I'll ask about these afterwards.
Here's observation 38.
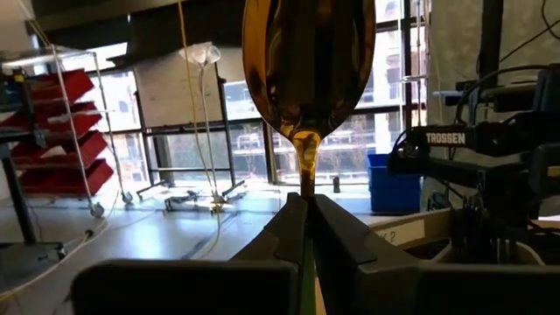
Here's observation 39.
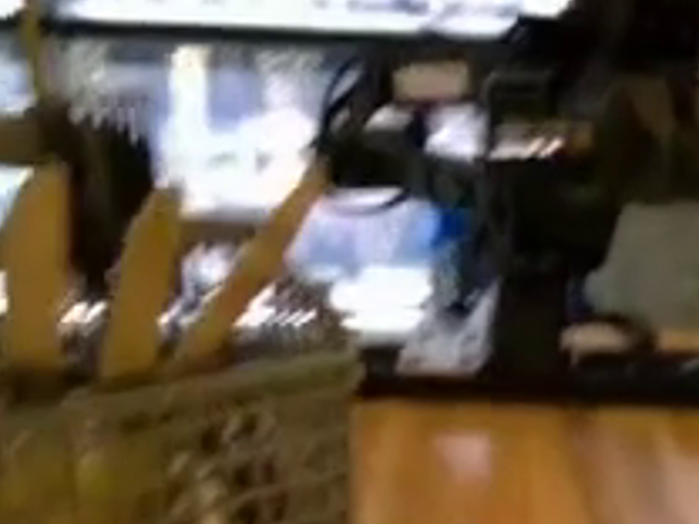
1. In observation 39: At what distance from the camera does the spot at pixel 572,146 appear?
Around 0.5 m.
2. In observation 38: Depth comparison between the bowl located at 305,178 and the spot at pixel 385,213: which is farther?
The spot at pixel 385,213 is the more distant one.
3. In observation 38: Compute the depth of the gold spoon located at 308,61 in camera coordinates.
Approximately 0.1 m.
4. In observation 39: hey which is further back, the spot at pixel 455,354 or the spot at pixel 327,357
That's the spot at pixel 455,354.
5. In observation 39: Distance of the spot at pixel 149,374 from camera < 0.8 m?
Yes.
